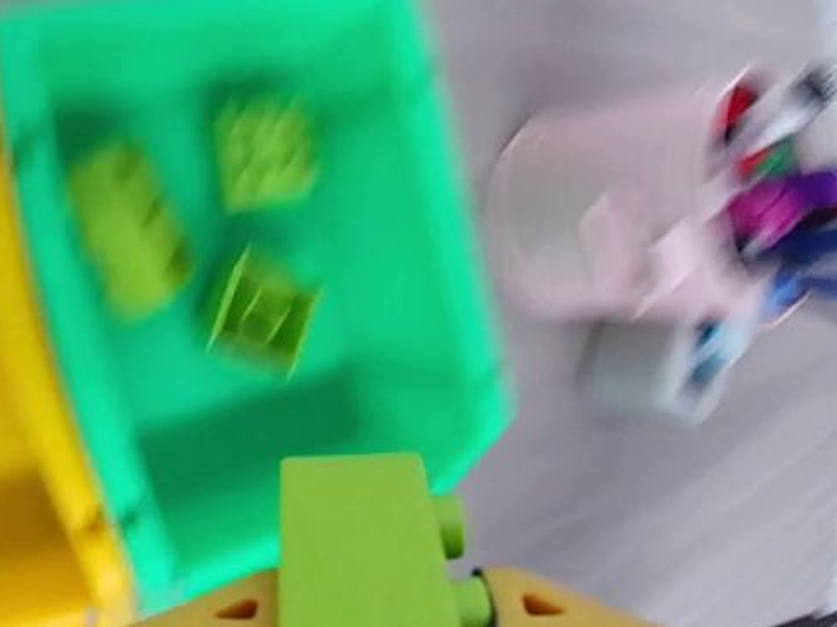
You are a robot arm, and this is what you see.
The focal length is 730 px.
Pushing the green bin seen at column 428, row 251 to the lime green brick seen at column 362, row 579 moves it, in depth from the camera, closer
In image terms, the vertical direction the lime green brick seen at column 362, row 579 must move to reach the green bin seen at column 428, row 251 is up.
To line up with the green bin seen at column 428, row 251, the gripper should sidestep right.
